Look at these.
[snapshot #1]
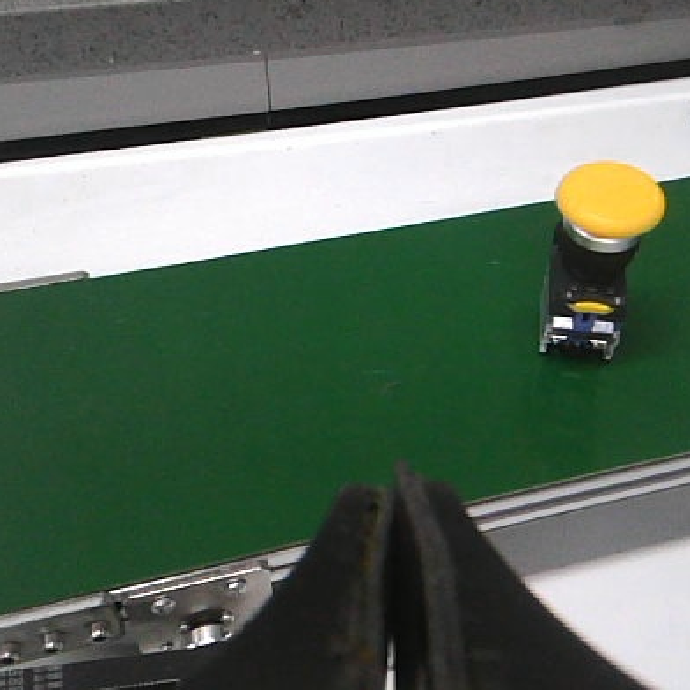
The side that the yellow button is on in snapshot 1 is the right.
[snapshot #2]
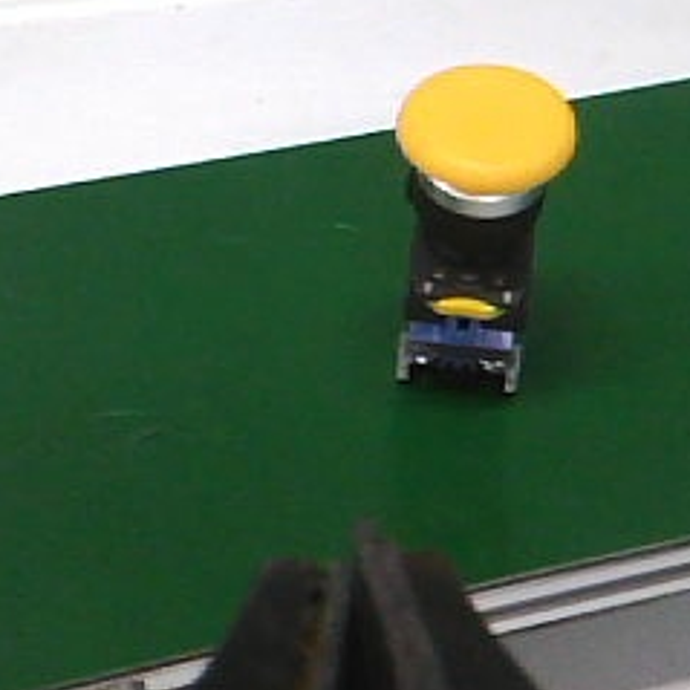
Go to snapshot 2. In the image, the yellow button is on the right.
